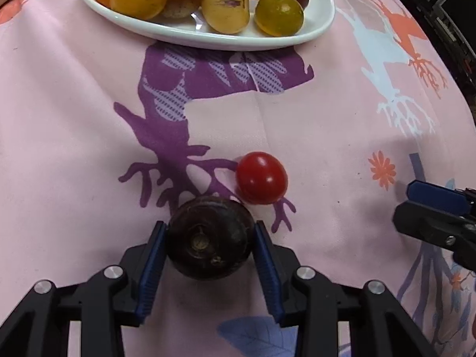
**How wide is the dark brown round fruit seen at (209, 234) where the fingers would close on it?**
1.6 in.

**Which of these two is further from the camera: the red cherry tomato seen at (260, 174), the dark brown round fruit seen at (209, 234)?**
The red cherry tomato.

